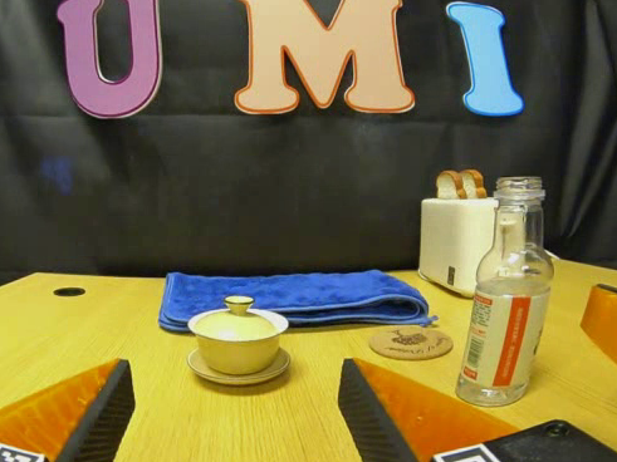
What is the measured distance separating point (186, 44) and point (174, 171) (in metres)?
0.273

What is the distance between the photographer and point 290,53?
0.672 m

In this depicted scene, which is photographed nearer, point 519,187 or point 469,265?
point 519,187

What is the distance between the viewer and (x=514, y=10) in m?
0.738

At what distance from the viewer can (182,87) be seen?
0.652 m

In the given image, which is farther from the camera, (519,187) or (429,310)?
(429,310)

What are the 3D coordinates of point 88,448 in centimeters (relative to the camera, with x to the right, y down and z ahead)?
(-5.6, 7.1, 8.4)

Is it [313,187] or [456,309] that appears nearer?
[456,309]

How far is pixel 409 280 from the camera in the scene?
0.720m

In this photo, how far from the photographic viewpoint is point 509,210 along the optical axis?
26.2 centimetres

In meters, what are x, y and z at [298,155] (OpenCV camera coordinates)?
(-0.016, -0.156, 0.715)

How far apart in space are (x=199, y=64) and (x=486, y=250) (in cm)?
59.9

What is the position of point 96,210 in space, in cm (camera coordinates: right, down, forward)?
(-39.1, -3.8, 66.8)

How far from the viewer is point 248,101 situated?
67.3 cm

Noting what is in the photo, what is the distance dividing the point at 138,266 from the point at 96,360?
38.9cm

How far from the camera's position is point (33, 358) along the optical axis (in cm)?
31.5

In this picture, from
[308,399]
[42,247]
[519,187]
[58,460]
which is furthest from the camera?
[42,247]

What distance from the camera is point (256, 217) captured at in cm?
72.8

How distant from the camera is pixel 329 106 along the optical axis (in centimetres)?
70.8

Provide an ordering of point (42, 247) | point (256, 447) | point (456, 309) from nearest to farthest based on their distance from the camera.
point (256, 447)
point (456, 309)
point (42, 247)

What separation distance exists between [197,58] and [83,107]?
0.241 meters

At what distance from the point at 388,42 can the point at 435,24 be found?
13.5 cm

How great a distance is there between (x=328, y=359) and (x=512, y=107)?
2.329 feet
